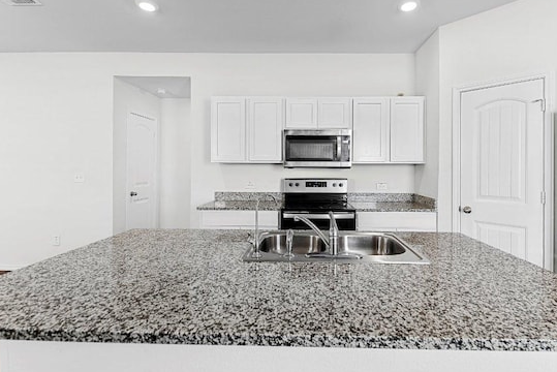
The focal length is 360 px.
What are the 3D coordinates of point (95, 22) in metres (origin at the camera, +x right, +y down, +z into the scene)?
(-1.69, -1.52, 3.37)

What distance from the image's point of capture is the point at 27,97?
14.2 feet

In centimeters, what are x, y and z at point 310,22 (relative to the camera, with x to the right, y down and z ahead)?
(30, -151, 324)

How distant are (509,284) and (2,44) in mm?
5164

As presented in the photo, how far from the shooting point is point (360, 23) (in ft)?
10.6

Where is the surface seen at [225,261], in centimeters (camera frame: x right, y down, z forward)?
(-20, 29, 140)

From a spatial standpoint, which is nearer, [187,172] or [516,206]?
[516,206]

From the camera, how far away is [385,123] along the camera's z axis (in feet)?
12.3

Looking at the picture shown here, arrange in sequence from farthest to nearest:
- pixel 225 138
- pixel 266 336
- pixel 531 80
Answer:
pixel 225 138
pixel 531 80
pixel 266 336

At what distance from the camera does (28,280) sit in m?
1.21

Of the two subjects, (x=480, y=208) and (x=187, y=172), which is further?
(x=187, y=172)

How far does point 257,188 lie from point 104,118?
1.98 m

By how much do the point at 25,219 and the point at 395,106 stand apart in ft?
14.7

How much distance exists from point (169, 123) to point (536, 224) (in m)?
4.76

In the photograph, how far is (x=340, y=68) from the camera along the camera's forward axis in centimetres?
410

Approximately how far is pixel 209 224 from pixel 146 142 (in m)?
2.14

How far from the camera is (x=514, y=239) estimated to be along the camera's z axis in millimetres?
2834

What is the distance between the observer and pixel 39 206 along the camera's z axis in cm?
440

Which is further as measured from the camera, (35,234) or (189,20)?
(35,234)

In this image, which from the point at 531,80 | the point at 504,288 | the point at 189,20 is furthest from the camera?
the point at 189,20

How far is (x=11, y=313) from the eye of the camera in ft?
3.08

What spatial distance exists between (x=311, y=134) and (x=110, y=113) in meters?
2.41

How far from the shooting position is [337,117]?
3766 mm
